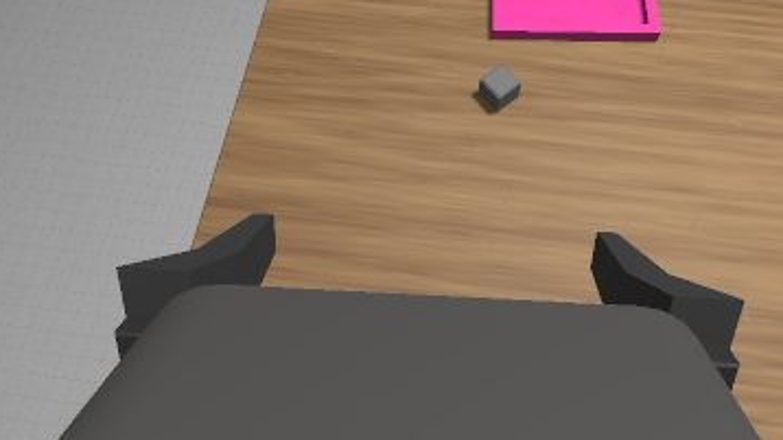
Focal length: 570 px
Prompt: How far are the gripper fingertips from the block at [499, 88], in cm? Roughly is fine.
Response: around 26 centimetres

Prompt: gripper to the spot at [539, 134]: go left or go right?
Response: right

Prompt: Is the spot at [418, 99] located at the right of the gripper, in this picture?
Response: no

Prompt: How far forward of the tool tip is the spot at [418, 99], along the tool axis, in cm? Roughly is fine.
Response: around 27 centimetres

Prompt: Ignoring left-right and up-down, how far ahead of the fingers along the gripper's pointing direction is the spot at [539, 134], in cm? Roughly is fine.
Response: around 25 centimetres

